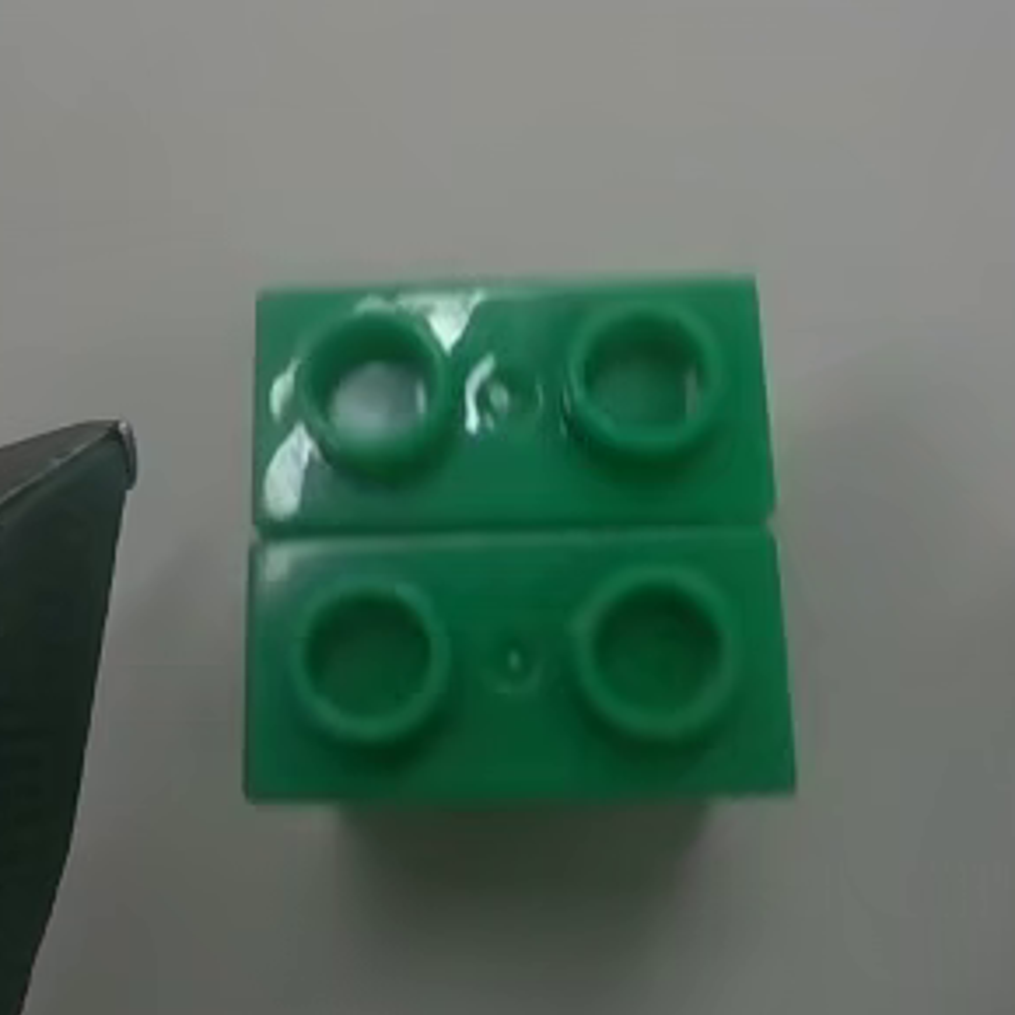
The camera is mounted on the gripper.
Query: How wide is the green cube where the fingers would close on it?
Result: 35 mm.
